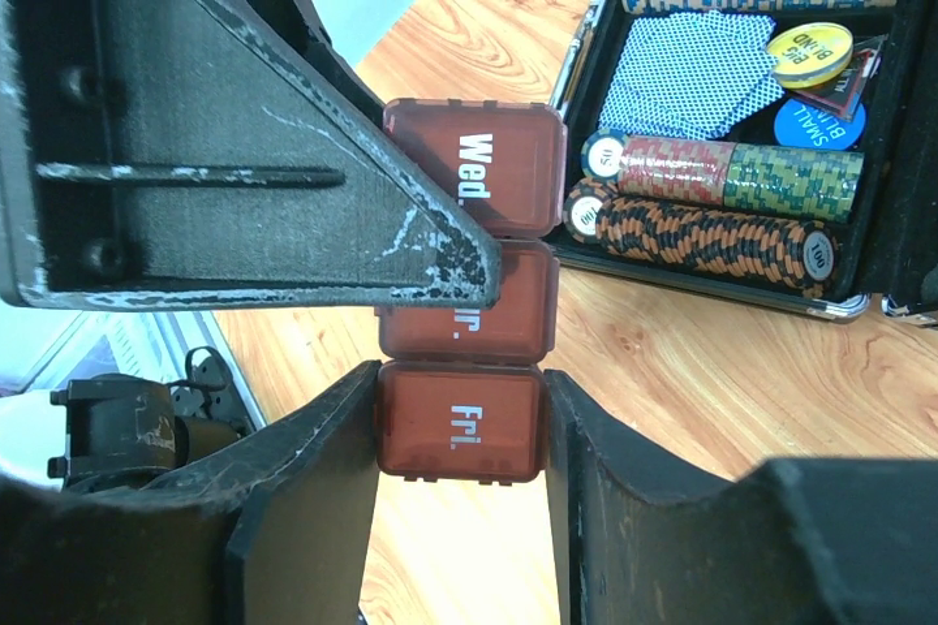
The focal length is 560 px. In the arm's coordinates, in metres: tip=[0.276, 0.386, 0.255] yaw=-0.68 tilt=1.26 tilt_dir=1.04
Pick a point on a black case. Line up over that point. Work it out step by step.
Black case: pixel (934, 33)
Going straight down, the gripper lands at: (463, 376)
Offset right in the image ≈ 0.195 m
Offset up in the image ≈ 0.218 m
Image right, in the arm's axes = (cos(yaw), sin(yaw)) = (cos(-0.68), sin(-0.68)) = (0.778, -0.629)
Image up, in the arm's axes = (-sin(yaw), cos(yaw)) = (0.629, 0.778)
Move = offset right × image right + offset up × image up = 0.195 × (0.778, -0.629) + 0.218 × (0.629, 0.778) = (0.289, 0.047) m
New position = tip + move = (0.276, 0.386) + (0.289, 0.047) = (0.565, 0.433) m
Distance to move = √(0.289² + 0.047²) = 0.293 m
Lined up already (within 0.02 m)? 0.293 ≥ 0.02, so no
